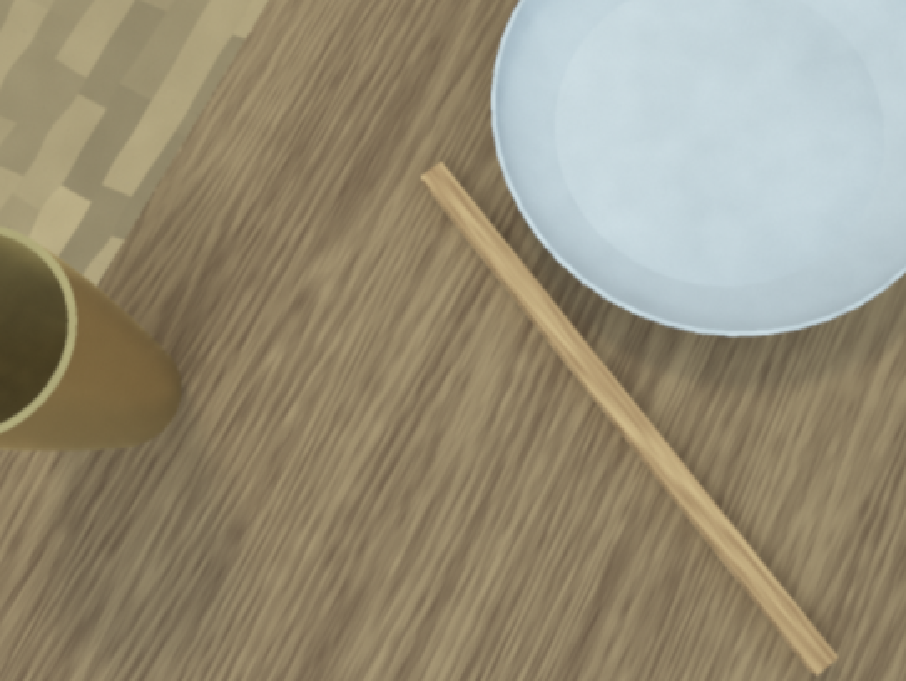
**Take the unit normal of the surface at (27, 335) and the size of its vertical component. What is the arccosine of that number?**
83 deg.

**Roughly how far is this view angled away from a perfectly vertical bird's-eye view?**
15 deg.

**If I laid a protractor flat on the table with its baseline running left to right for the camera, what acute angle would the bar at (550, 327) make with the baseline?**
53 deg.

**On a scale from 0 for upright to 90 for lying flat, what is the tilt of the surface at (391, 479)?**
90 deg.

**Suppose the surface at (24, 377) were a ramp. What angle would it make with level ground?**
83 deg.

